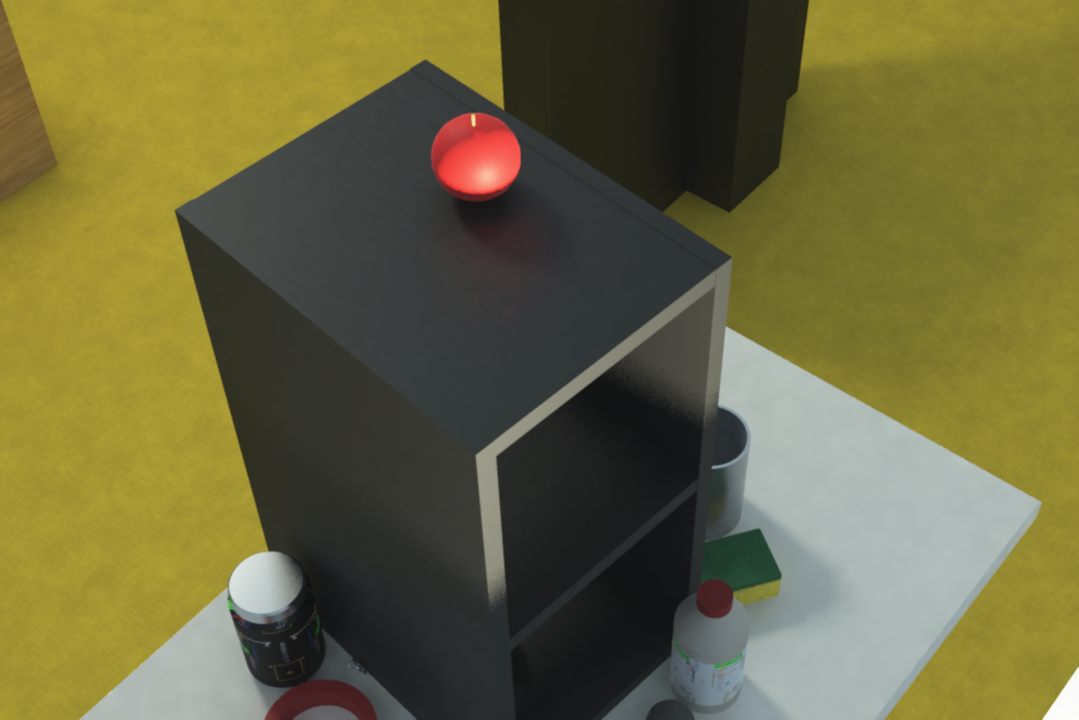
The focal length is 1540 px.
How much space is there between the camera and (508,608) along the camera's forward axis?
3.737 ft

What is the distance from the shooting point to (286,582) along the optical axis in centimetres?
131.0

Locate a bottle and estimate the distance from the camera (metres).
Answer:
(709, 648), 1.278 metres

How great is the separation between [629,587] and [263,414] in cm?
40.7

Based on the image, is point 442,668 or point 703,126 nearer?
point 442,668

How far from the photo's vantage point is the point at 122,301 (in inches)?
104.55

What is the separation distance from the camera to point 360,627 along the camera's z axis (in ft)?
4.356

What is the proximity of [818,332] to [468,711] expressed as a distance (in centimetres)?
146.9

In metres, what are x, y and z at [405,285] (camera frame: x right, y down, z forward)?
(-0.090, -0.050, 1.037)

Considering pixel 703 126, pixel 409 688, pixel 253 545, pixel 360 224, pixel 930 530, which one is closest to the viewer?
pixel 360 224

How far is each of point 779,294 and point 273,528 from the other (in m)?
1.449

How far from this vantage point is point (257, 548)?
230.7 cm

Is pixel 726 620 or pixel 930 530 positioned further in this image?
pixel 930 530

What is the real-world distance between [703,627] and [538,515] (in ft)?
0.618

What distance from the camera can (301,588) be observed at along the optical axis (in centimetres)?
130.7

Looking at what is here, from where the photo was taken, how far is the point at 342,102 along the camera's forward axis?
9.838 feet

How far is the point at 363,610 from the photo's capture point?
1.293 m

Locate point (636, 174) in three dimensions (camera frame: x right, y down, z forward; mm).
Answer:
(165, -314, 2614)
